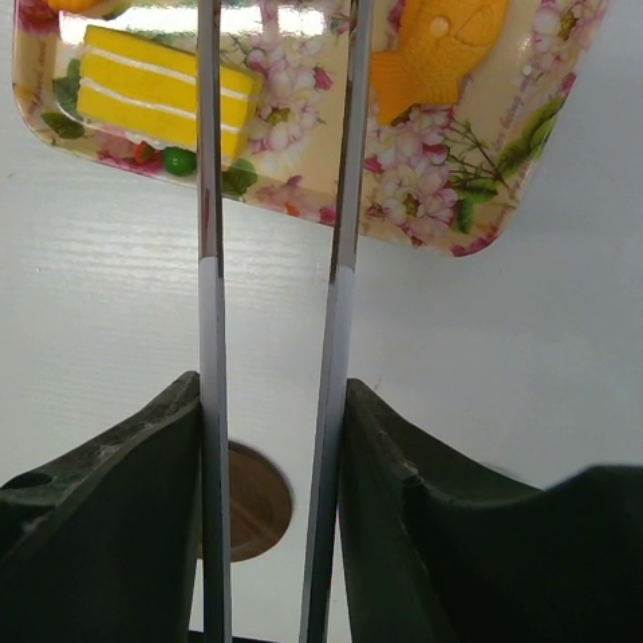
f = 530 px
Facing the lens head-on, would the fish-shaped cake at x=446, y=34 be off to your left or right?

Left

If the arm jogs its gripper a bit to the left in the camera image, does that move it toward or away from the fish-shaped cake?

Away from

